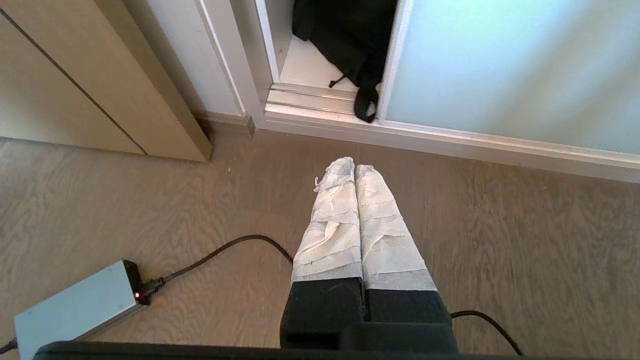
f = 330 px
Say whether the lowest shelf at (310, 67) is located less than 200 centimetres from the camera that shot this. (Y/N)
Y.
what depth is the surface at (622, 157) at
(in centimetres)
Roughly 72.8 centimetres.
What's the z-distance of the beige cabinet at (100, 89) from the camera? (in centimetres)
It's about 57.1 centimetres away.
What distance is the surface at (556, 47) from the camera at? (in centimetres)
Looks like 51.6 centimetres.
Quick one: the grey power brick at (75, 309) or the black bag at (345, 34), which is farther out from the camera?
The black bag is the farther one.
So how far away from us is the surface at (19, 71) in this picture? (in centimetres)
It's 55.6 centimetres away.
